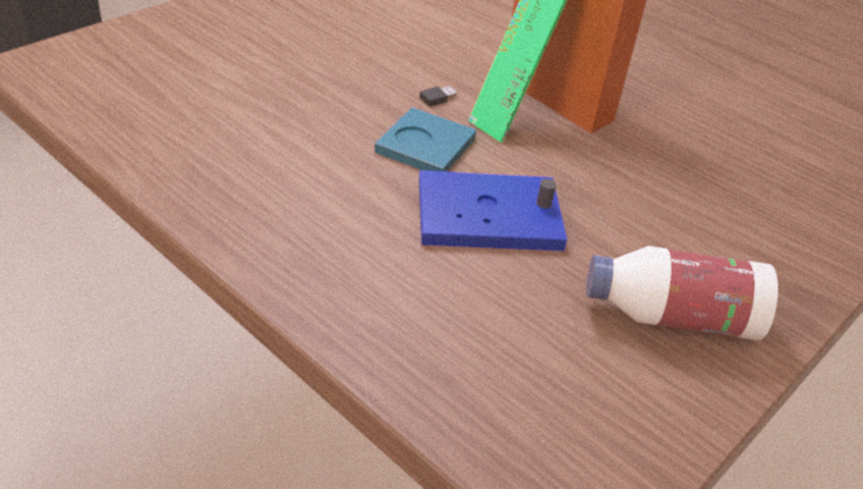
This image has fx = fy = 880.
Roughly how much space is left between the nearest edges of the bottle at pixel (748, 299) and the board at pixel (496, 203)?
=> 1.7 in.
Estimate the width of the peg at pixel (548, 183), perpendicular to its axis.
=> 0.5 in.
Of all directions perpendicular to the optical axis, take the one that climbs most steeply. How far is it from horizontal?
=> 49 degrees.
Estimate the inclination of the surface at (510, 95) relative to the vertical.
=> 23 degrees.
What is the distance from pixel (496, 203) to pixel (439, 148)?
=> 3.2 in.
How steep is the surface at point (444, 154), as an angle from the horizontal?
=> 0 degrees.
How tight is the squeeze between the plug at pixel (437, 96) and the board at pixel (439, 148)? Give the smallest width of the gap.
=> 0.9 in.
